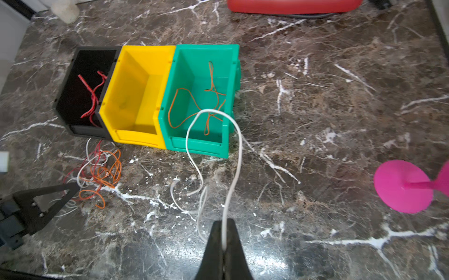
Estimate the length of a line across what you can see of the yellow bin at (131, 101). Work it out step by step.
Real span ~ 18.3 cm
Opposite edges: (131, 143), (140, 46)
Span in pixels = sqrt((140 - 131)**2 + (143 - 46)**2) = 97 px
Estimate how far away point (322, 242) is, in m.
0.25
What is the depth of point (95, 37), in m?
0.46
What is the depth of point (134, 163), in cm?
34.0
